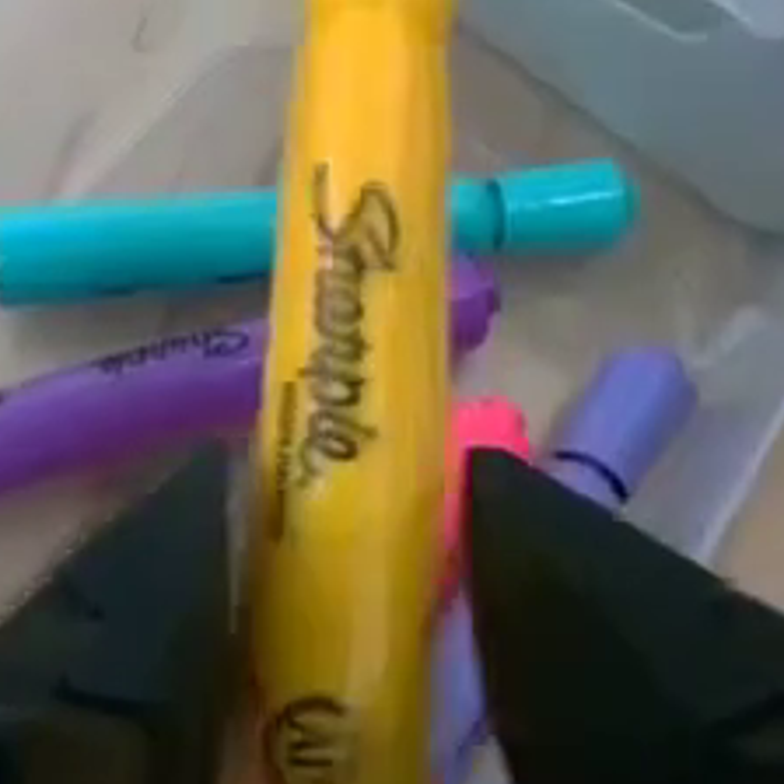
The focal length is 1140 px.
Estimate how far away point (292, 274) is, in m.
0.11
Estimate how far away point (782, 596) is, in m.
0.20
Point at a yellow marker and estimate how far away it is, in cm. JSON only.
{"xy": [355, 180], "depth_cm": 11.1}
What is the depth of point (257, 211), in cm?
20.6
